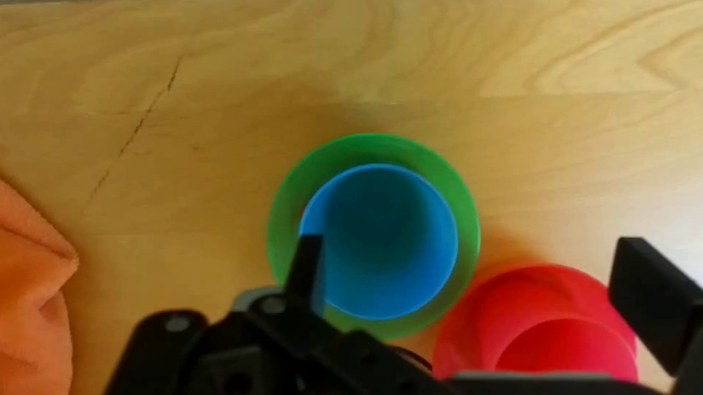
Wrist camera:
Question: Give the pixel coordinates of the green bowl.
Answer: (370, 147)

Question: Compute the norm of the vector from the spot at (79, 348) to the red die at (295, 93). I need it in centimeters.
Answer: There isn't a red die in this view.

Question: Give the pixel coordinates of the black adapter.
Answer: I'd need a view that shows the black adapter, and this one doesn't.

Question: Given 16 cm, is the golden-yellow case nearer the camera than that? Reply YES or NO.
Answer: I'd need a view that shows the golden-yellow case, and this one doesn't.

